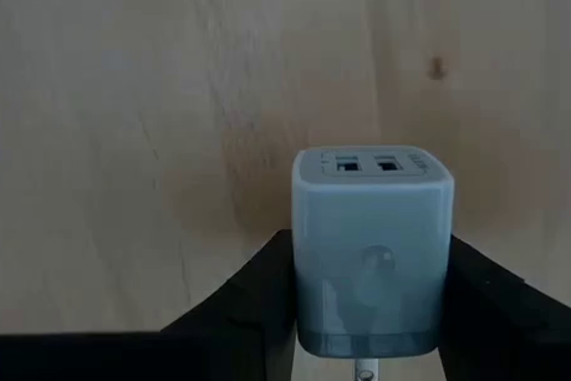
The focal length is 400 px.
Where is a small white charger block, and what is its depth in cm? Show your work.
Location: (372, 191)
Endpoints: (294, 252), (448, 252)
Size in pixels = 448 - 294 = 154 px
Actual size ≈ 3.0 cm
Depth = focal length · actual size / size in pixels = 400 · 3.0 / 154 = 7.8 cm
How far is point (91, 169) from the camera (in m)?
0.114
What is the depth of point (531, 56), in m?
0.102
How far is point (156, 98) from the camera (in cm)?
10.8
